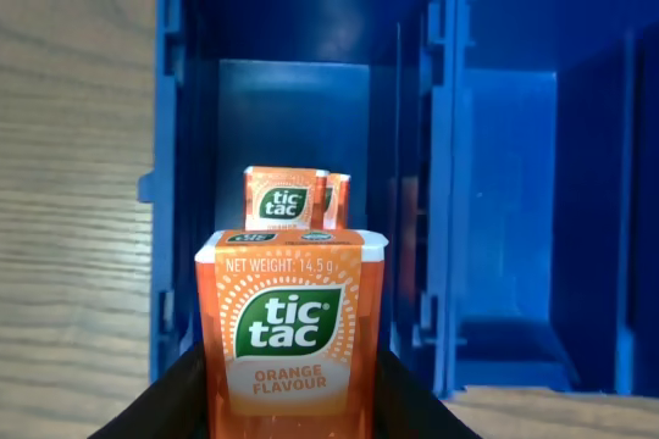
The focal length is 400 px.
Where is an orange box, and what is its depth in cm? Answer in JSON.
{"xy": [287, 281], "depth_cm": 7.4}
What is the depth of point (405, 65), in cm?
15.8
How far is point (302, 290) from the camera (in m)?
0.074
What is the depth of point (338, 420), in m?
0.078
